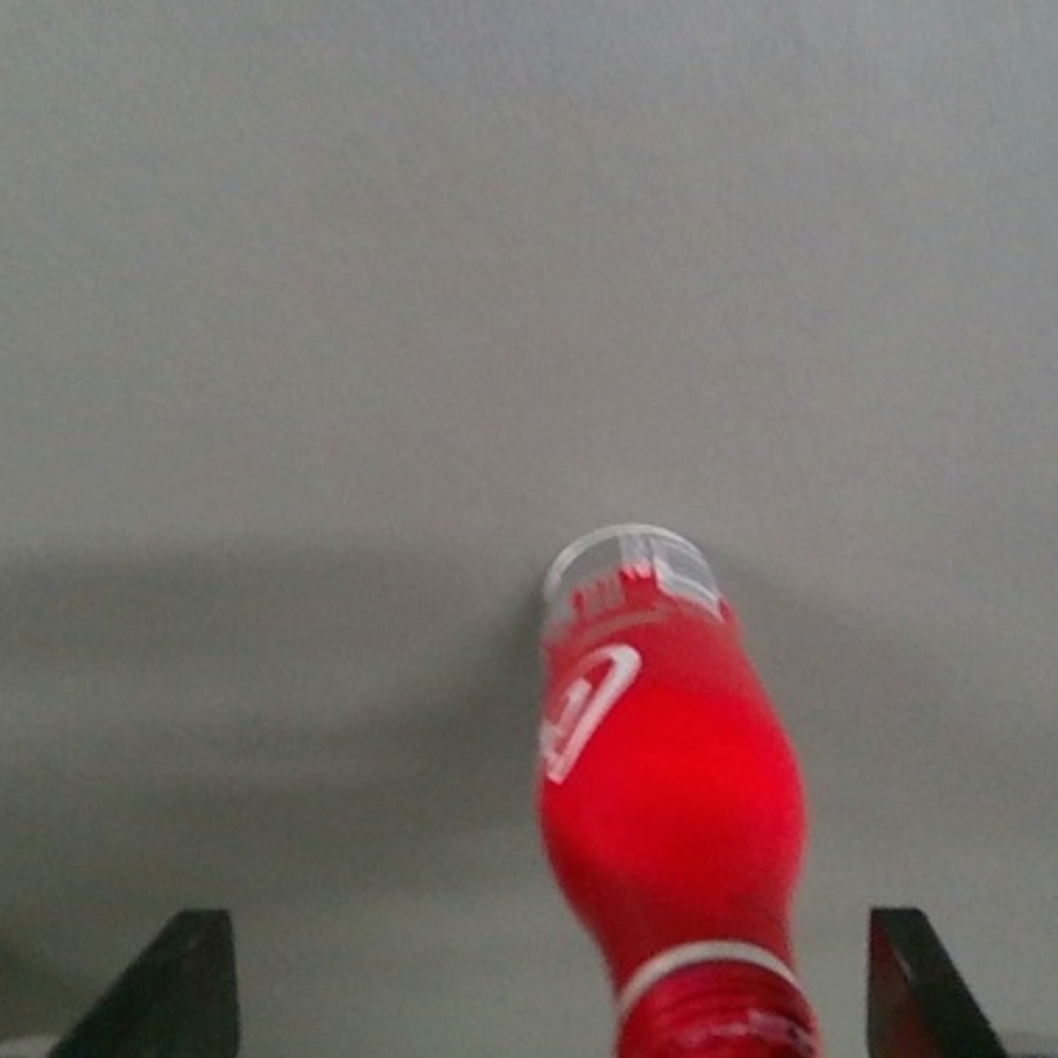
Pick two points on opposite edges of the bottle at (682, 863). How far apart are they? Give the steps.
Actual span ≈ 4.2 cm
Endpoints: (559, 884), (802, 844)
Span in pixels = √((802 - 559)² + (884 - 844)²) = 246 px
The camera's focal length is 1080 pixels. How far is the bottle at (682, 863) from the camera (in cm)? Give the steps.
Distance = focal length · actual span / span in pixels = 1080 · 4.2 / 246 = 18.4 cm
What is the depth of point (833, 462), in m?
0.29
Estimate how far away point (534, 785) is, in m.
0.32
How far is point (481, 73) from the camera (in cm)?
25.9
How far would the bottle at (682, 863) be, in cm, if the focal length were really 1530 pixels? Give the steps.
Distance = focal length · actual span / span in pixels = 1530 · 4.2 / 246 = 26.1 cm
